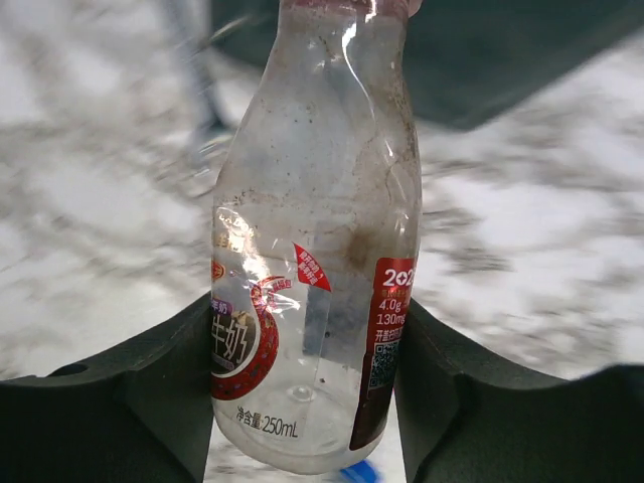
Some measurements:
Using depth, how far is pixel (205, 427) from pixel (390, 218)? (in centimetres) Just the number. 8
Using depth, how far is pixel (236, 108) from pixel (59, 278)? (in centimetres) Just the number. 18
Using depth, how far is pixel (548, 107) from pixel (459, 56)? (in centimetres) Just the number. 23
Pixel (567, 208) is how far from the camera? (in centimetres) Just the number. 42
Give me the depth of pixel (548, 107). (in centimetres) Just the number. 44
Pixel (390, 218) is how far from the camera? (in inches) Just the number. 4
